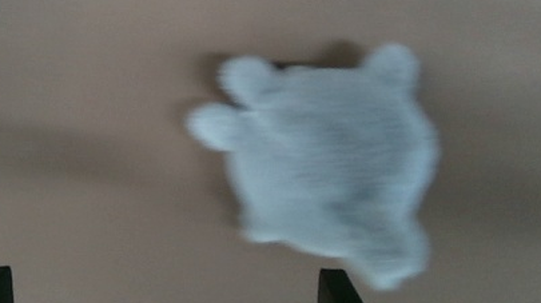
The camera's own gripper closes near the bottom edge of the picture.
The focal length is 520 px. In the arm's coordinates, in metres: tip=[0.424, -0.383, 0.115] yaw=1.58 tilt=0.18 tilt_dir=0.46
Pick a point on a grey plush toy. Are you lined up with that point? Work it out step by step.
Grey plush toy: pixel (329, 147)
Going straight down, the gripper lands at: (160, 163)
Error right in the picture: about 0.087 m
Error up in the picture: about 0.010 m
Picture right, in the arm's axes = (cos(yaw), sin(yaw)) = (cos(1.58), sin(1.58)) = (-0.009, 1.000)
Picture up, in the arm's axes = (-sin(yaw), cos(yaw)) = (-1.000, -0.009)
Move = error right * picture right + error up * picture up = 0.087 * (-0.009, 1.000) + 0.010 * (-1.000, -0.009) = (-0.011, 0.087) m
New position = tip + move = (0.424, -0.383) + (-0.011, 0.087) = (0.413, -0.296) m
Distance to move = sqrt((-0.011)^2 + 0.087^2) = 0.088 m
Lined up (within 0.02 m)? 0.088 >= 0.02, so no
